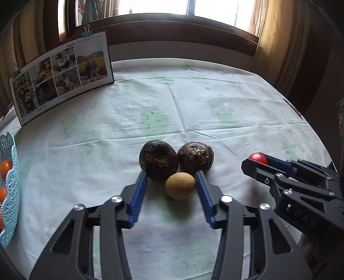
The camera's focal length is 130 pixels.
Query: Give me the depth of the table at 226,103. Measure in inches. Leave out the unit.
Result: 9.8
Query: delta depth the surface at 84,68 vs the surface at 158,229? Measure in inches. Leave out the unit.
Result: 4.7
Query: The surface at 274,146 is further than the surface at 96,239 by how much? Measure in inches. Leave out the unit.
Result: 3.7
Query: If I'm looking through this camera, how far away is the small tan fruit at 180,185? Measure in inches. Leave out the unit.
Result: 4.5
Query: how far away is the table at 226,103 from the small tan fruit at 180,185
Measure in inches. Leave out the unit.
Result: 8.1
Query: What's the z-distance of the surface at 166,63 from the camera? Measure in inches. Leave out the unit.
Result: 13.8
